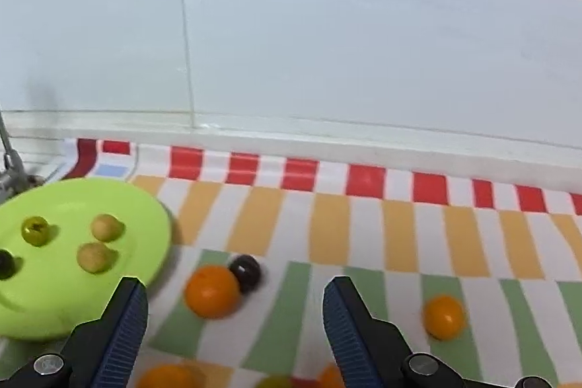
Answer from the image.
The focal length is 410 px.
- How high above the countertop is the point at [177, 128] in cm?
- 4.3 cm
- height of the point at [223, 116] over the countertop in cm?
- 5.9 cm
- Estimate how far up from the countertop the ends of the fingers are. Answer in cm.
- 15.0 cm
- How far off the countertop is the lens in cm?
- 24.9 cm
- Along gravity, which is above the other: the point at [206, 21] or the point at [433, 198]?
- the point at [206, 21]
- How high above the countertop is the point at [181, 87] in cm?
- 9.4 cm
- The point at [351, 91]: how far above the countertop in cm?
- 9.8 cm
